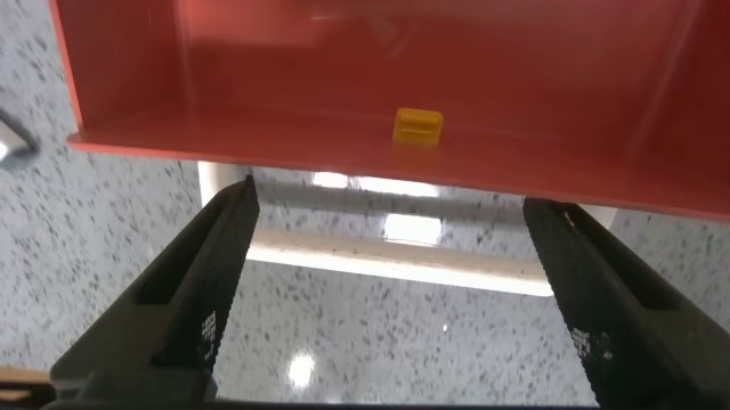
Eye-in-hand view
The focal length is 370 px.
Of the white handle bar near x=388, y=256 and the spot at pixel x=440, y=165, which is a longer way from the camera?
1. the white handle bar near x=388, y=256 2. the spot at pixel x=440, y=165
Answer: 1
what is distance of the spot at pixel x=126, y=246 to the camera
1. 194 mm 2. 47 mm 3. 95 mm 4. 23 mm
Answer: 1
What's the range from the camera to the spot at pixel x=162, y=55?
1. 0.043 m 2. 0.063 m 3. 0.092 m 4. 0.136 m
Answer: 4
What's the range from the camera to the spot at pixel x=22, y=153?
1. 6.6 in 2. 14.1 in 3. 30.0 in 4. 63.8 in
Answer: 1
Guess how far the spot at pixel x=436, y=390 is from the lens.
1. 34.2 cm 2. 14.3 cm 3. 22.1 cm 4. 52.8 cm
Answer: 3
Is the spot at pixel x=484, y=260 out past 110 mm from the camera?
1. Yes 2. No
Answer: 1
